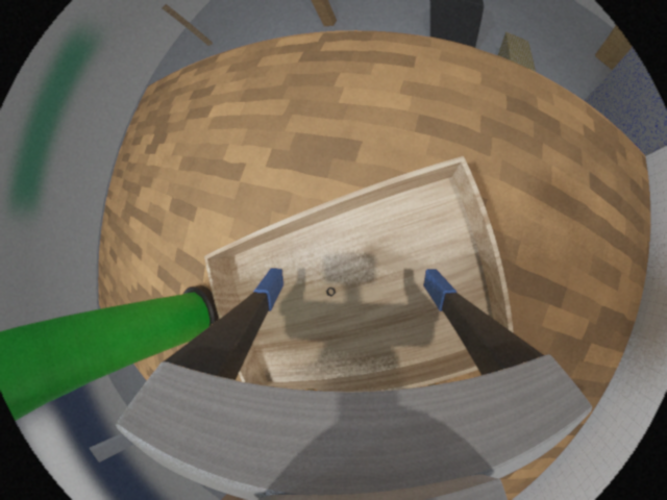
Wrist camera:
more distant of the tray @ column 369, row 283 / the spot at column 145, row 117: The spot at column 145, row 117
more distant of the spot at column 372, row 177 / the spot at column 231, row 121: The spot at column 231, row 121
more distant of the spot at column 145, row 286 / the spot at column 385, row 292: The spot at column 145, row 286
